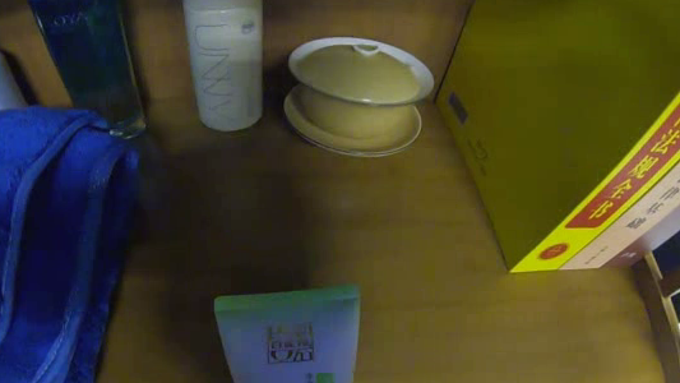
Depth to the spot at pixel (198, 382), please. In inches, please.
6.6 inches.
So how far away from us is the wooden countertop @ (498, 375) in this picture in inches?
7.3 inches.
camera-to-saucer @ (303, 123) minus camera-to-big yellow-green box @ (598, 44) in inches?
5.0 inches.
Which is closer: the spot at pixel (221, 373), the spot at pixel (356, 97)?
The spot at pixel (221, 373).
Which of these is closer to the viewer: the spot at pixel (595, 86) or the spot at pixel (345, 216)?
The spot at pixel (595, 86).
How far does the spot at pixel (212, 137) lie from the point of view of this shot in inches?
10.9 inches.
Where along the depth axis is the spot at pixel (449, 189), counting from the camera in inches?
10.4 inches.
